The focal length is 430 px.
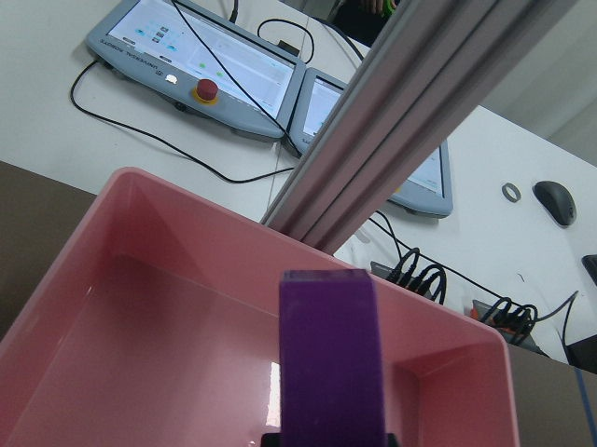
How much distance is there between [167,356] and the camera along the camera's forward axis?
331 mm

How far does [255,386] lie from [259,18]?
29.20 inches

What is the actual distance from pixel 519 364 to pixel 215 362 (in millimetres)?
351

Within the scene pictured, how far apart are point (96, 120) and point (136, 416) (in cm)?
40.2

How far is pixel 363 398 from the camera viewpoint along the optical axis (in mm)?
128

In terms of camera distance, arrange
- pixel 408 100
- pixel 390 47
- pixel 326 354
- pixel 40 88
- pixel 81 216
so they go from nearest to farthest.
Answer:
pixel 326 354, pixel 390 47, pixel 408 100, pixel 81 216, pixel 40 88

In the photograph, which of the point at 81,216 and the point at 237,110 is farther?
the point at 237,110

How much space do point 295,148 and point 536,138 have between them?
0.767 meters

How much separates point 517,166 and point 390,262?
0.523 m

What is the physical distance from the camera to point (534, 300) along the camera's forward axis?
737mm

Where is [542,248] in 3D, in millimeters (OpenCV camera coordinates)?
(470, 43, 836)

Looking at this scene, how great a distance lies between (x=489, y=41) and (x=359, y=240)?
0.446 metres

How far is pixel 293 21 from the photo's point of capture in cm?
90.1

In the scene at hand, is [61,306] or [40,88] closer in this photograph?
[61,306]

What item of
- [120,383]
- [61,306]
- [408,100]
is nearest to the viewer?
[408,100]

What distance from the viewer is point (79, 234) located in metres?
0.250

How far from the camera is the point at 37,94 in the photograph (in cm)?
54.4

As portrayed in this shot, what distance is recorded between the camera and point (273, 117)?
660mm

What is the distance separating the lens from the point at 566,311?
2.487ft

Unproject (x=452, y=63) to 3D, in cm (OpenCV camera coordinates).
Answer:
(7.8, -8.2, 21.9)

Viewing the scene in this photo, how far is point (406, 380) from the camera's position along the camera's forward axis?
0.410 m

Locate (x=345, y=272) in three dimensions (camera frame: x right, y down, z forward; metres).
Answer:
(0.015, 0.015, 0.143)

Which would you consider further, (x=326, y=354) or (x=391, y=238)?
(x=391, y=238)
